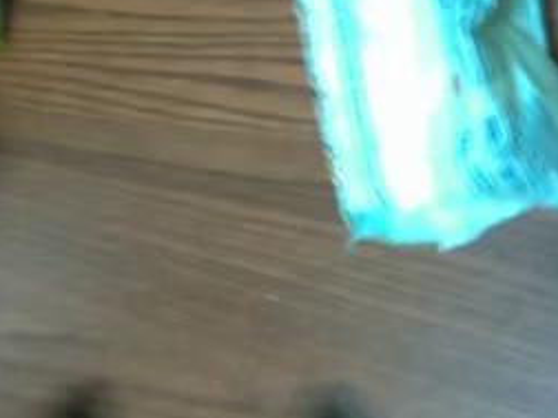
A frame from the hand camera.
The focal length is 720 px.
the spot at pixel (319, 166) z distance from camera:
9.5 in
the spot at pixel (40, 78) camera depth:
11.9 in
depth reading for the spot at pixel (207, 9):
9.8 in
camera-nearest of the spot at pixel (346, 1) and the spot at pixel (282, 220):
The spot at pixel (346, 1)
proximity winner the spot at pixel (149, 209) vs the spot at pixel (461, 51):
The spot at pixel (461, 51)
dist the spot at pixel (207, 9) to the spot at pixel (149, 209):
3.4 in
